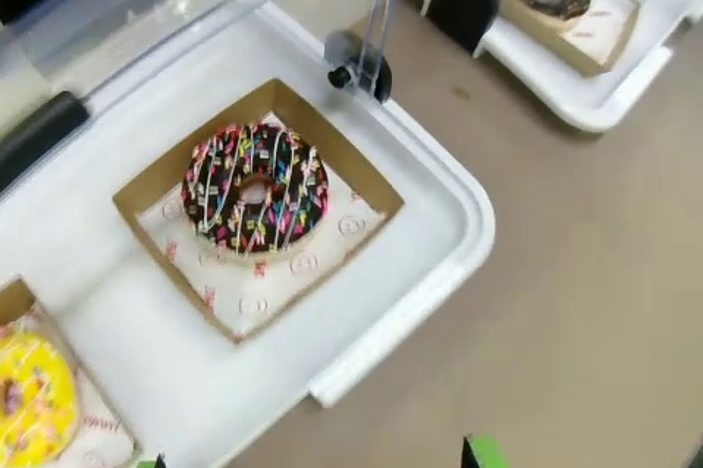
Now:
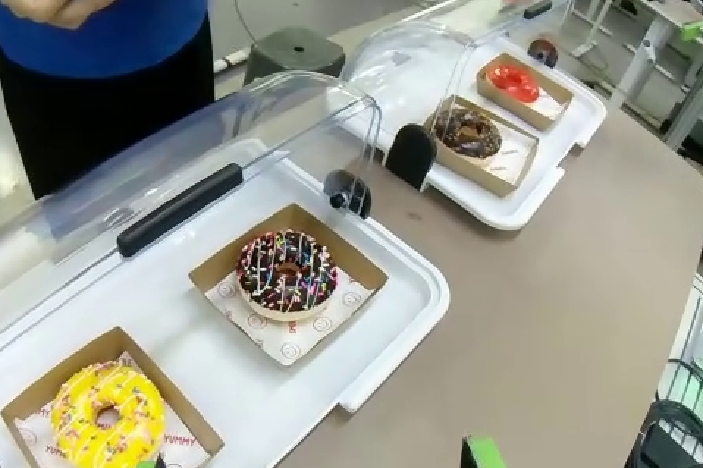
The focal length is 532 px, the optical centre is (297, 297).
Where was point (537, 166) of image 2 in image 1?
[637, 40]
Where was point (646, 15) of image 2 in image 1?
out of view
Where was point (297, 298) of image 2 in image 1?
[259, 238]
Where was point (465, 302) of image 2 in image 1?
[518, 235]
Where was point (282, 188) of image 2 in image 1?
[265, 49]
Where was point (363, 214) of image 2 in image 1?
[379, 97]
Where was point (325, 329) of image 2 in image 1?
[306, 274]
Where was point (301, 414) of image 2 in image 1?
[259, 399]
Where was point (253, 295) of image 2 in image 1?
[198, 229]
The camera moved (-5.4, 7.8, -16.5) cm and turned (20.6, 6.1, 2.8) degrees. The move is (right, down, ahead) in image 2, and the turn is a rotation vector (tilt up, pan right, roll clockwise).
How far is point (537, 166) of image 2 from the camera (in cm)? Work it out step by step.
In image 1: (637, 40)
Lens distortion: too large to triangulate
Estimated depth: about 67.5 cm
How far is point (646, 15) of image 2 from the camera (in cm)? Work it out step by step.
In image 1: out of view, so can't triangulate
Estimated depth: about 320.1 cm
